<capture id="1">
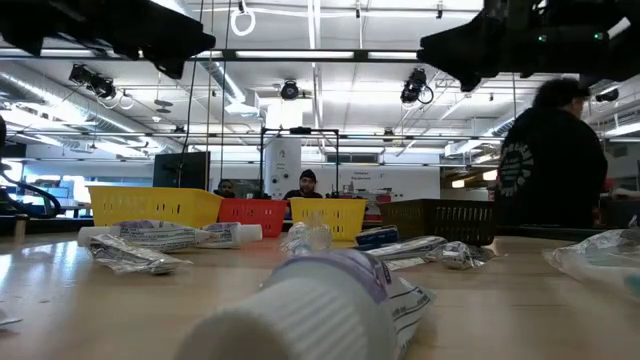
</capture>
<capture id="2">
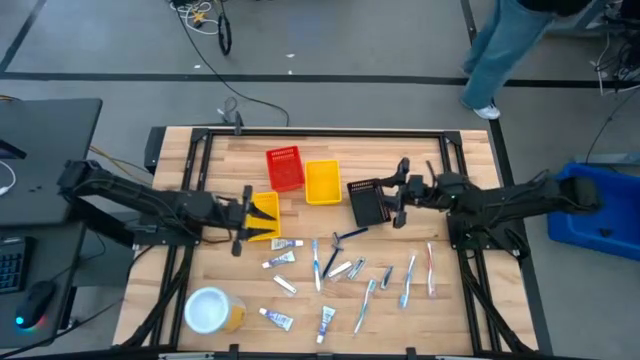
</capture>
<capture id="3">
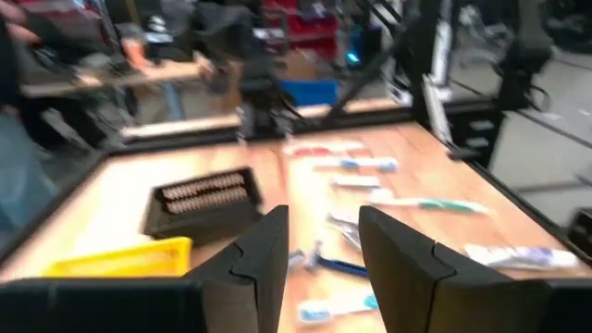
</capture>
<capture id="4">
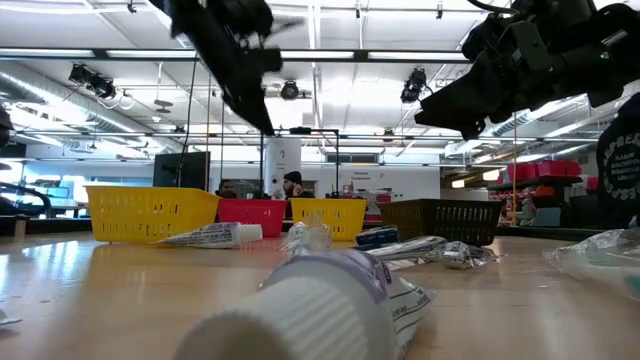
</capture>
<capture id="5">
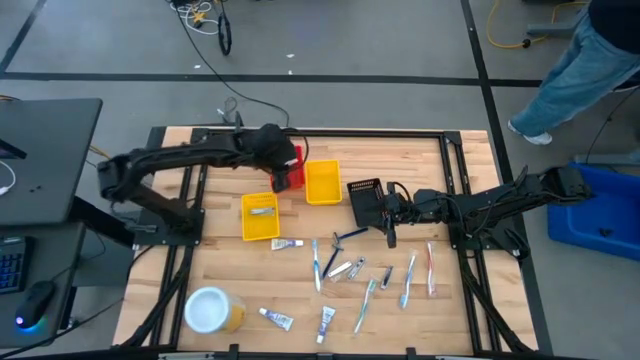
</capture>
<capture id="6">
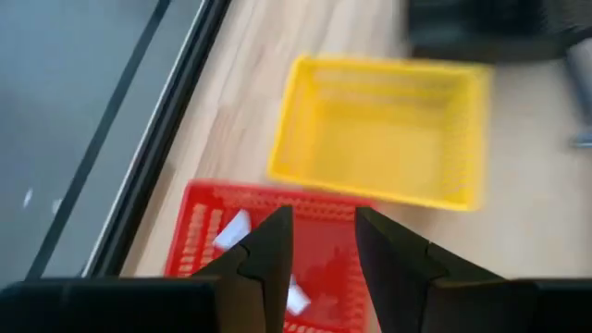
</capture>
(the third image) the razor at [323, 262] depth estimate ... 36.4 centimetres
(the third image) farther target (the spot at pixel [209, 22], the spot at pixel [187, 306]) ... the spot at pixel [209, 22]
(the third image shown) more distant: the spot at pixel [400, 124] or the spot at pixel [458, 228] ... the spot at pixel [400, 124]
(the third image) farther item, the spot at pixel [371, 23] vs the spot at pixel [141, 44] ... the spot at pixel [371, 23]
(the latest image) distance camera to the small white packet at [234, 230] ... 26.6 centimetres
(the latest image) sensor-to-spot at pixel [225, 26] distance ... 36.0 centimetres
